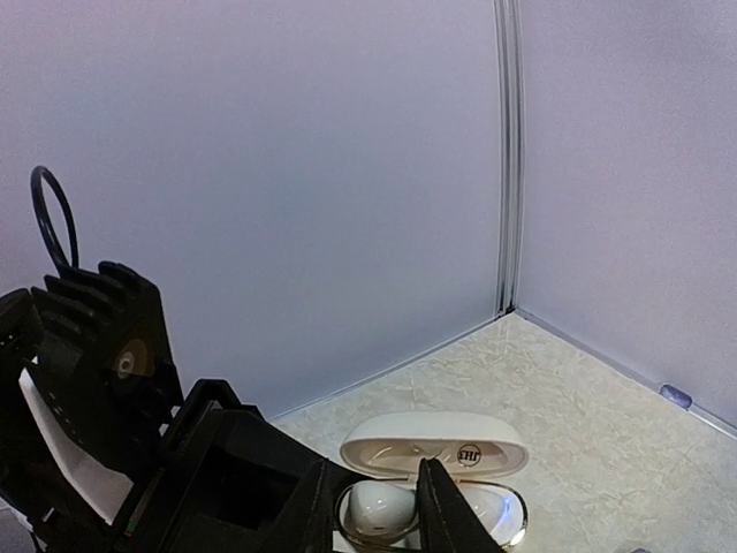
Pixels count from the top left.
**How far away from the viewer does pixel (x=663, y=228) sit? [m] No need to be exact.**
It's 0.45 m away.

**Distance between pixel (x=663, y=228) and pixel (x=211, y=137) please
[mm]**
~613 mm

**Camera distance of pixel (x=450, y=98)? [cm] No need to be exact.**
57 cm.

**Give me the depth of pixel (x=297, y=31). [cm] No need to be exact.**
Roughly 42 cm from the viewpoint.

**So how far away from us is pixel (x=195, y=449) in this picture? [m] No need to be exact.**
The camera is 0.12 m from pixel (x=195, y=449).

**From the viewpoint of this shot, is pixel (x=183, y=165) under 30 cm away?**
no

